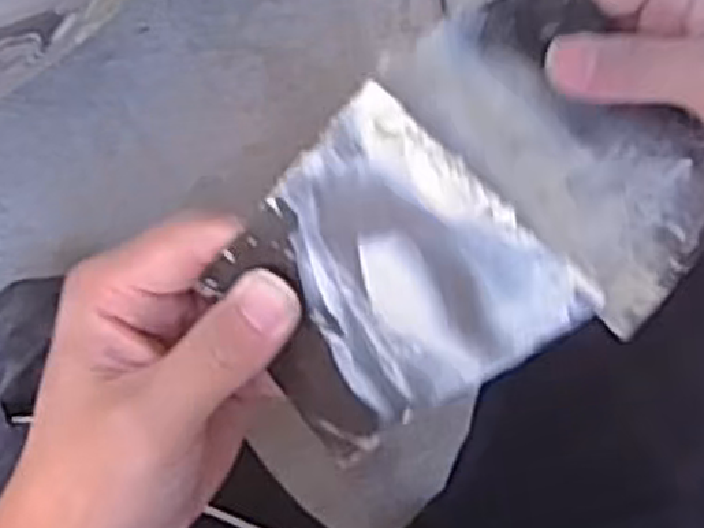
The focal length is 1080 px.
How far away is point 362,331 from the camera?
0.302 meters

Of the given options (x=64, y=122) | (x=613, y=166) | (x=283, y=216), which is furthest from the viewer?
(x=64, y=122)

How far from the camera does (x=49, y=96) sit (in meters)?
0.827

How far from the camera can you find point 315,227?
286 mm

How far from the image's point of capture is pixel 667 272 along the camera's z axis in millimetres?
400

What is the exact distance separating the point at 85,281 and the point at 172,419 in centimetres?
5.1

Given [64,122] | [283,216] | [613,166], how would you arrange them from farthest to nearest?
[64,122] > [613,166] > [283,216]

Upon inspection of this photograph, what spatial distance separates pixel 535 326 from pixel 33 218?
0.629 meters

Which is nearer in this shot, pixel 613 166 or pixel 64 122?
pixel 613 166

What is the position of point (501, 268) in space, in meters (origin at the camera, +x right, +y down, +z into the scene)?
(0.036, 0.001, 0.263)

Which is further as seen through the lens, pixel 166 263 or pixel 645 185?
pixel 645 185

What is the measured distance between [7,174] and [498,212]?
64.4 centimetres

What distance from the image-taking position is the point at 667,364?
564 mm

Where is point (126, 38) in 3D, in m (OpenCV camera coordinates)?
(-0.171, -0.170, 0.833)

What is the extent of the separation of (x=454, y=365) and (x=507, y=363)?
1.7cm

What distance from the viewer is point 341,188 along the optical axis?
0.271 m

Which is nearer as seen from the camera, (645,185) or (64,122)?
(645,185)

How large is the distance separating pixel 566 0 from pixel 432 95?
0.194 feet

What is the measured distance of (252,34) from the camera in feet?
2.743

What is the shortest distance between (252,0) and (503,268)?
24.45 inches

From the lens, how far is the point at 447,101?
0.369m

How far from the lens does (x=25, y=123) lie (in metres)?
0.824

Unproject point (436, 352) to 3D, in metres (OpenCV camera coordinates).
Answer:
(0.023, 0.024, 0.292)
